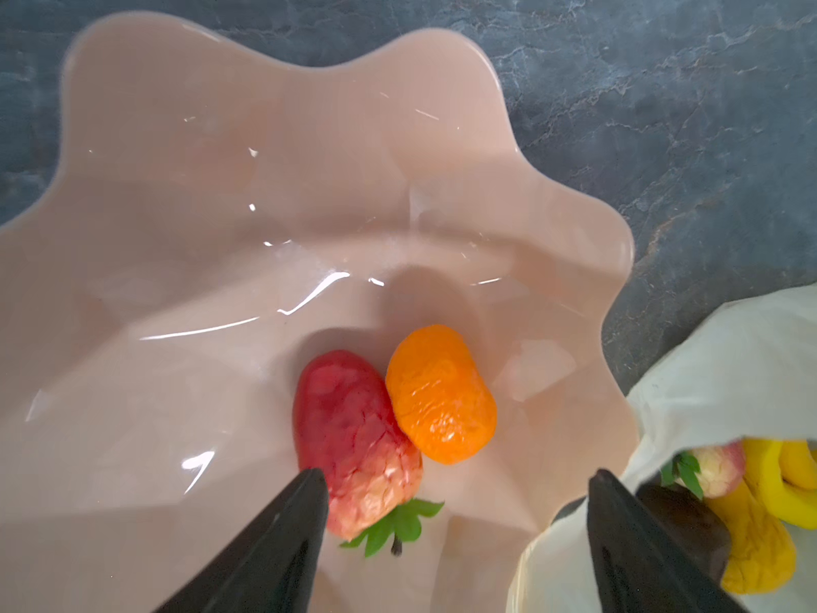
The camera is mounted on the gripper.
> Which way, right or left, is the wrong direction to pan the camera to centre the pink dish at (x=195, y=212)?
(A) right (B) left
(A)
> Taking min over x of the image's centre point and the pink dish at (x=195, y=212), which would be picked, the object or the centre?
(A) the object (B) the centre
(A)
